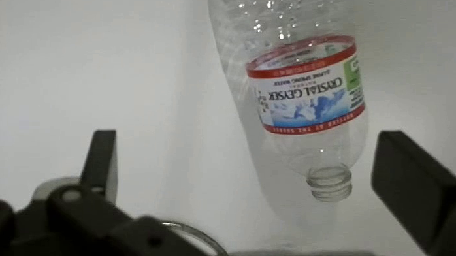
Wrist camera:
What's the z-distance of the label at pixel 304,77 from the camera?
It's roughly 26.3 centimeters from the lens.
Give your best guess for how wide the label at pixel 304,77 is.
Maybe 5.8 centimeters.
